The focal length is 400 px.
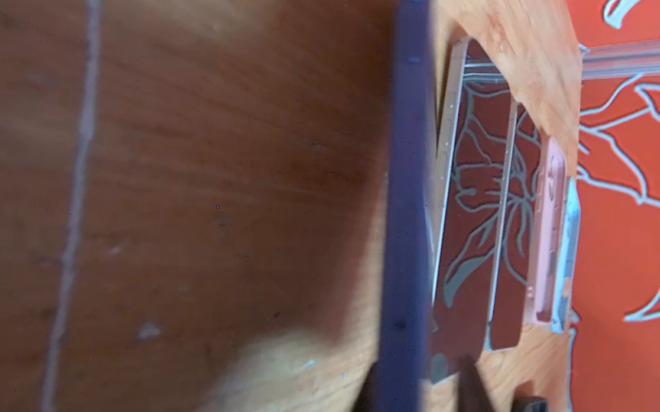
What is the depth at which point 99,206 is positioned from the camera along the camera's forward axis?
8.0 centimetres

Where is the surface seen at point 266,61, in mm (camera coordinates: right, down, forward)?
(-15, -34, 102)

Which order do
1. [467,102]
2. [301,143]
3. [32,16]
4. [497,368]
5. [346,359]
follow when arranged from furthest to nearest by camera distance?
[497,368] > [467,102] > [346,359] > [301,143] > [32,16]

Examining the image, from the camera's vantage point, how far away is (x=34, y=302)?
0.08m

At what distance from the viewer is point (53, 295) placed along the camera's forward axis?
0.08 m

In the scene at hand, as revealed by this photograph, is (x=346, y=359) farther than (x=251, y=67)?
Yes

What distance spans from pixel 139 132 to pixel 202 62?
0.062ft

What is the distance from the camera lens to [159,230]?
0.289ft

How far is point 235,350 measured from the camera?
0.342 feet

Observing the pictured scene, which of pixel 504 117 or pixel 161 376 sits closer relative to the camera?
pixel 161 376

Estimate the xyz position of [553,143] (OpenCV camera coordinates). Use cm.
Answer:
(20.8, -5.3, 33.3)

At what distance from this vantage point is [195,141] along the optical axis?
0.09 m

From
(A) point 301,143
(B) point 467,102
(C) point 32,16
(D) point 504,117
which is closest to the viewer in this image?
(C) point 32,16

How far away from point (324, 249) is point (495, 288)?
0.14 meters

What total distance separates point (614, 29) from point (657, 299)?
0.36 meters

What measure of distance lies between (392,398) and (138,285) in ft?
0.17

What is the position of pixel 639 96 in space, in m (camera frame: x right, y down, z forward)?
(0.469, -0.154, 0.509)

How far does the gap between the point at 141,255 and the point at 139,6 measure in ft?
0.14

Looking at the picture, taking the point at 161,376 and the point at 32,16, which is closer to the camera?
the point at 32,16

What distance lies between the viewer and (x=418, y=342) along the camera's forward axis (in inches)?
2.78

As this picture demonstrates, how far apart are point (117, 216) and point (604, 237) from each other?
0.63 m

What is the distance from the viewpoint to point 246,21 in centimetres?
9.6

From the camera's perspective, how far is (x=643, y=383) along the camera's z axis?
0.49 meters
